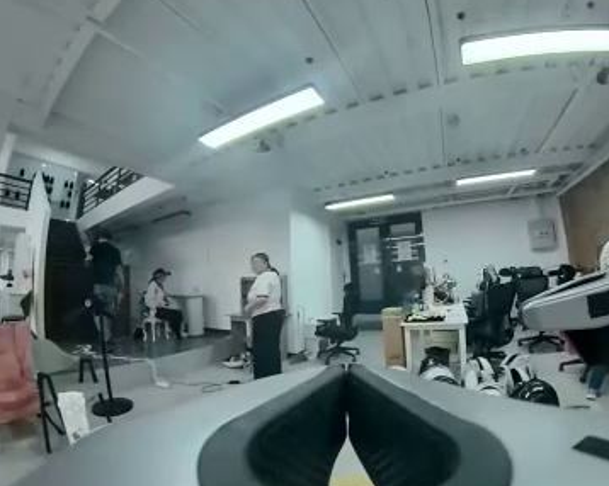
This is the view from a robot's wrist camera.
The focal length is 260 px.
Is the distance from the camera to pixel (489, 45) greater than the distance to pixel (244, 379)? (Y/N)

N

Depth ordering question: pixel (540, 113) in front of pixel (565, 177) relative to the camera? (Y/N)

Y

Find the distance between pixel (308, 114) and pixel (232, 376). [meters]

3.31

How far is pixel (223, 340) from pixel (489, 45), in meters?

4.65

Please verify whether the lens is less than 4 m from pixel (232, 376). (Y/N)

Y

Kindly provide the distance between pixel (565, 177) and pixel (244, 379). [meters]

6.56

